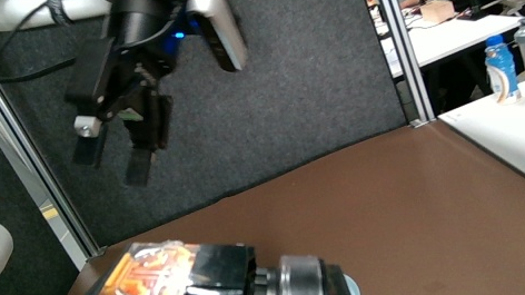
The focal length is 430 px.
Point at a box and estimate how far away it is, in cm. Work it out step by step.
Position in the image: (437, 11)
Edge pixels: (421, 16), (453, 8)
Apparent span = √((453 - 421)² + (16 - 8)²) = 33 px
Actual span ≈ 19.9 cm
Distance = focal length × actual span / apparent span = 430 × 19.9 / 33 = 259.3 cm
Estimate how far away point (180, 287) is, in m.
0.12
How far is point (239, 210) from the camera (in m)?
1.28
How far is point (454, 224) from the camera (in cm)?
85.3
